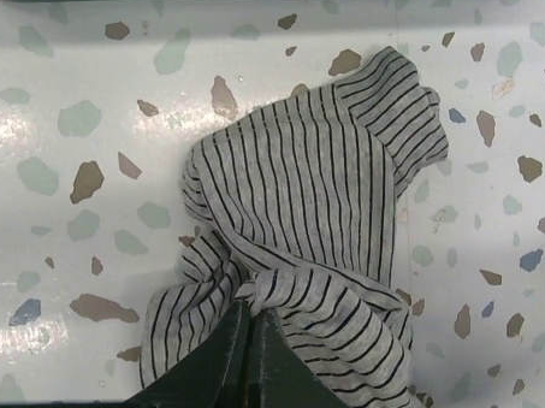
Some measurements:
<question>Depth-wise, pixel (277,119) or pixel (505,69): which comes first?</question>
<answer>pixel (277,119)</answer>
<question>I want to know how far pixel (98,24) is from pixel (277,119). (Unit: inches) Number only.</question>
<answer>3.5</answer>
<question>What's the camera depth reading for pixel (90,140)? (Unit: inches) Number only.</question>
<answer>8.4</answer>
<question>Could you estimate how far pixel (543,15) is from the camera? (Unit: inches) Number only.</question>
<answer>10.9</answer>
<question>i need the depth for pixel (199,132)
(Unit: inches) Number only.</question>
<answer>8.9</answer>
